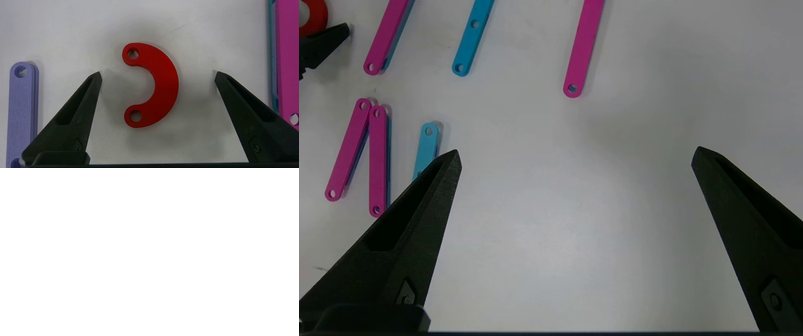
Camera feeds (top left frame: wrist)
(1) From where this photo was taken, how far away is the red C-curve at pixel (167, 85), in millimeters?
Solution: 122 mm.
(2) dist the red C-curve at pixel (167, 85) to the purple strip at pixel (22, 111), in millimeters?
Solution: 117 mm.
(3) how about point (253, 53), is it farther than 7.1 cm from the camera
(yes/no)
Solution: Yes.
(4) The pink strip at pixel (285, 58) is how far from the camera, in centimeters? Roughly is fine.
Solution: 12 cm.
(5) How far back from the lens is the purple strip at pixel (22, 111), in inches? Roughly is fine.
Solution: 5 in.
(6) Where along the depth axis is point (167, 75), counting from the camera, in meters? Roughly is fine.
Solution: 0.12 m.
